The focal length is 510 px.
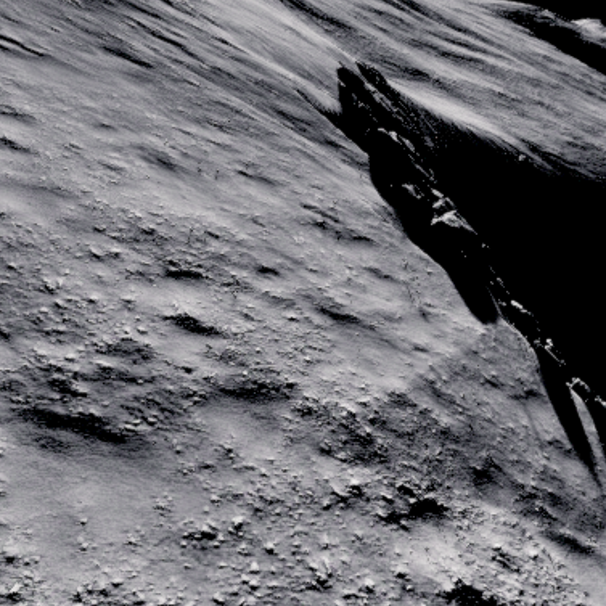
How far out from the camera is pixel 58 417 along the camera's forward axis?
442cm

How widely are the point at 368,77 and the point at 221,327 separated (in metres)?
24.3

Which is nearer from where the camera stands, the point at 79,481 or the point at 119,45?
the point at 79,481

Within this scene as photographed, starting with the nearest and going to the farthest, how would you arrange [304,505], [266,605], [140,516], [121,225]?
[266,605] → [140,516] → [304,505] → [121,225]

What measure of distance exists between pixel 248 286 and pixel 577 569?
5.43 meters

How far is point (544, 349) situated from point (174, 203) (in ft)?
22.2

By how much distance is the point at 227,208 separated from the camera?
8758 millimetres

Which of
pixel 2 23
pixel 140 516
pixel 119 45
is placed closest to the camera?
pixel 140 516

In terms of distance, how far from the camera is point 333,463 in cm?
502

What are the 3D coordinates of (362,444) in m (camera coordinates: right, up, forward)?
(0.66, -1.58, 5.48)

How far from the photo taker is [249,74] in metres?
15.8

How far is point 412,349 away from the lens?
7483 mm

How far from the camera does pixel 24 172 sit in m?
7.38

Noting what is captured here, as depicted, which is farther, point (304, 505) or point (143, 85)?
point (143, 85)

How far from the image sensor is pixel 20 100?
357 inches

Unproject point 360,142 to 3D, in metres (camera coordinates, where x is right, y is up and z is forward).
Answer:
(2.05, 5.36, 18.69)

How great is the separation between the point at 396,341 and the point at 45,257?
461 cm

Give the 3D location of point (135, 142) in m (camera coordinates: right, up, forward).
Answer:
(-2.81, 2.64, 9.45)

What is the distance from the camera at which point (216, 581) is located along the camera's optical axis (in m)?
3.65

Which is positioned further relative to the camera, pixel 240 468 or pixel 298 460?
pixel 298 460

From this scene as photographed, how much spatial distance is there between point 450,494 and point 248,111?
34.7 feet

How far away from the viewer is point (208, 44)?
16.6 m

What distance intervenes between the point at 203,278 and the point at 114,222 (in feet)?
4.68
